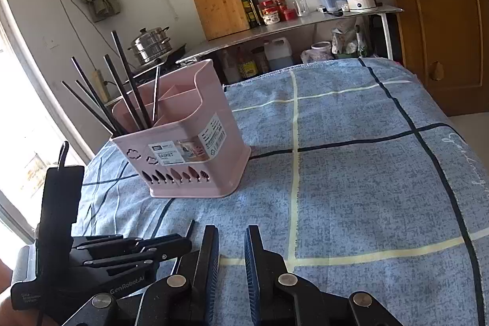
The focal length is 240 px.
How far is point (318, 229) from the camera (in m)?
0.205
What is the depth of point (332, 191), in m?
0.229
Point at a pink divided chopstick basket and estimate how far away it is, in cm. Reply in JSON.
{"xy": [194, 152], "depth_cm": 26.1}
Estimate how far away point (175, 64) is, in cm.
130.6
